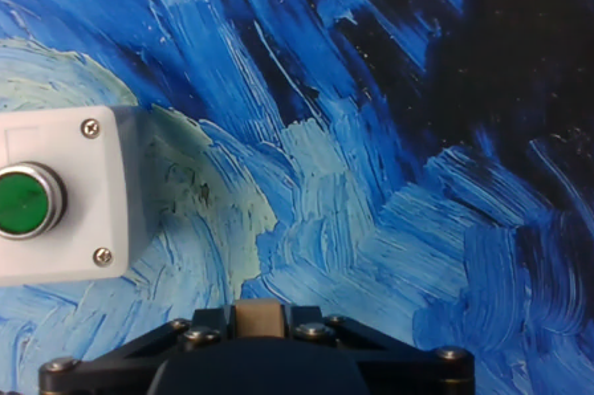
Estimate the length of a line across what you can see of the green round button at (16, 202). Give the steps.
Actual size ~ 2.2 cm
Edge pixels: (16, 172), (16, 233)
Size in the image = 233 - 172 = 61 px
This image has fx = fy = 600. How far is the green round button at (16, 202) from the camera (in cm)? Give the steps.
Distance from the camera = focal length * actual size / size in the image = 600 * 2.2 / 61 = 21.6 cm
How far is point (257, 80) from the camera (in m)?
0.30
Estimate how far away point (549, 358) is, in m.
0.31
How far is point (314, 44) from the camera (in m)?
0.29
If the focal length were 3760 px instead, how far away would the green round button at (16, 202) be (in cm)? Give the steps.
Distance from the camera = focal length * actual size / size in the image = 3760 * 2.2 / 61 = 135.6 cm
